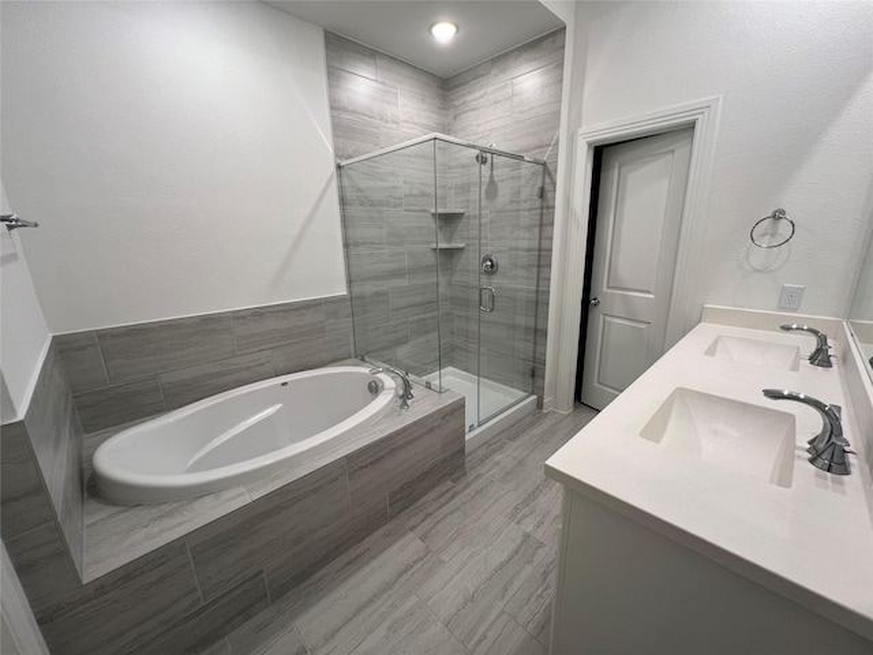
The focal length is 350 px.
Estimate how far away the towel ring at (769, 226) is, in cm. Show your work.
Opposite edges: (752, 244), (792, 219)
Real span ≈ 22.3 cm
Apparent span = sqrt((792 - 752)^2 + (244 - 219)^2) = 47 px
Distance from the camera = focal length * real span / apparent span = 350 * 22.3 / 47 = 166.1 cm
